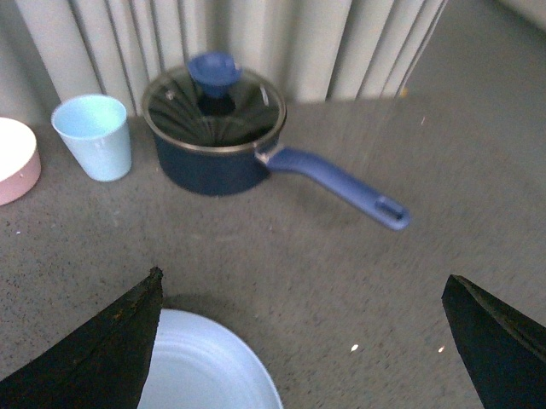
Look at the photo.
1. Checking: how far is the spot at (31, 367) from my camera right now in cm? Leave out the unit.
6.4
2. Next: the spot at (191, 306) or the spot at (276, 52), which is closer to the camera?
spot at (191, 306)
3. Could you estimate how much farther the spot at (289, 226) is from the camera than the spot at (246, 302) in cm? Leave out the unit.
6.6
4. what's the gap in depth from the spot at (91, 262) to the spot at (246, 74)
I need it in cm. Leave out the unit.
8.1
